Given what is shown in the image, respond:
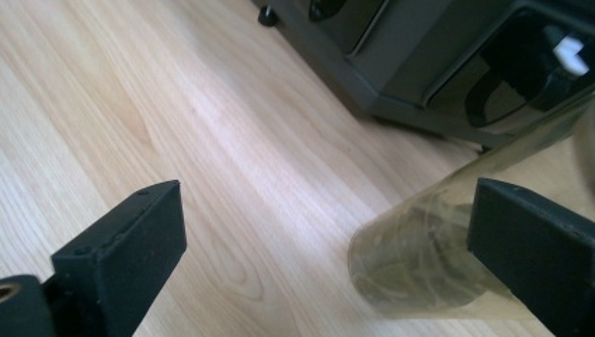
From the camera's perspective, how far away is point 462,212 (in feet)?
0.361

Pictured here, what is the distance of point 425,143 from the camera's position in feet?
0.864

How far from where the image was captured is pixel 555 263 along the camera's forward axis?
0.211 feet

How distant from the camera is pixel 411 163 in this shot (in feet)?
0.820

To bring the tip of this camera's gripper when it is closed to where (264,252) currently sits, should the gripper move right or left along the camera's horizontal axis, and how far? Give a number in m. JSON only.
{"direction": "left", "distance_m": 0.029}

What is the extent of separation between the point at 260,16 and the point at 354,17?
0.348 feet

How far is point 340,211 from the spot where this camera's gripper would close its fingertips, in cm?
10.5

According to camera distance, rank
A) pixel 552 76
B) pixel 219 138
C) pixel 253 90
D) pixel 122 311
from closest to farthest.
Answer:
pixel 122 311 < pixel 552 76 < pixel 219 138 < pixel 253 90

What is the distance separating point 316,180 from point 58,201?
15.5cm

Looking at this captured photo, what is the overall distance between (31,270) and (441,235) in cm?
19.3

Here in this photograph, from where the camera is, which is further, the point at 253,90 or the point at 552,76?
the point at 253,90

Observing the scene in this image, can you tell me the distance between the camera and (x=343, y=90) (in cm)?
26.2

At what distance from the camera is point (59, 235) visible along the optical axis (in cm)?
16.0

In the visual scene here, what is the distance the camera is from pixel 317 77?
26.1 centimetres

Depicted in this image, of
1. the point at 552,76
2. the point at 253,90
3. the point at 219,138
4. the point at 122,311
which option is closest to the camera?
the point at 122,311

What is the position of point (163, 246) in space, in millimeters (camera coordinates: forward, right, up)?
(77, -34, -20)

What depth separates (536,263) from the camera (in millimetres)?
69

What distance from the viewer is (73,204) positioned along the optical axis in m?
0.168

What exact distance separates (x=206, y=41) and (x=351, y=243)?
0.191m

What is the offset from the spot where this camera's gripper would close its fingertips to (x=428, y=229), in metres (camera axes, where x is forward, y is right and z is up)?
(0.017, 0.047, -0.017)

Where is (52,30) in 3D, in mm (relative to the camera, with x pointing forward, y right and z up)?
(209, -169, 96)

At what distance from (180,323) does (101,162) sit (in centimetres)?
10.5

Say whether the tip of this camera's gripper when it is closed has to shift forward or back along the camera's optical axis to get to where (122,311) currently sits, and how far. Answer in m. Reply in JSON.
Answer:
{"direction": "back", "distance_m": 0.051}

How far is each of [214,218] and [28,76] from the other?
0.148 m

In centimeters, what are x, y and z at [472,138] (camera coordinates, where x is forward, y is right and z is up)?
(25.1, 14.6, 2.6)

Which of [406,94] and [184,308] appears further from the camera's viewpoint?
[406,94]
